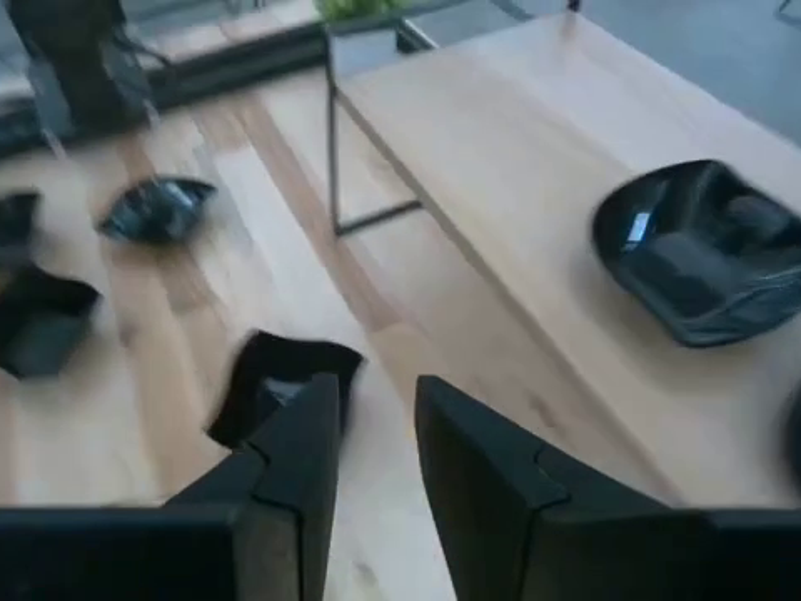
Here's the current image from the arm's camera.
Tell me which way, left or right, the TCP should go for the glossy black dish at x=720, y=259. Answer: Right.
